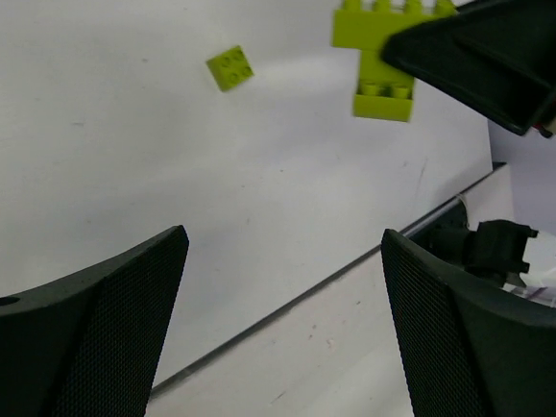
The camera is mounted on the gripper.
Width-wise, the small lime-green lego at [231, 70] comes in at 3.5cm.
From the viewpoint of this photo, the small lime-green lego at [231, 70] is 35.0cm away.
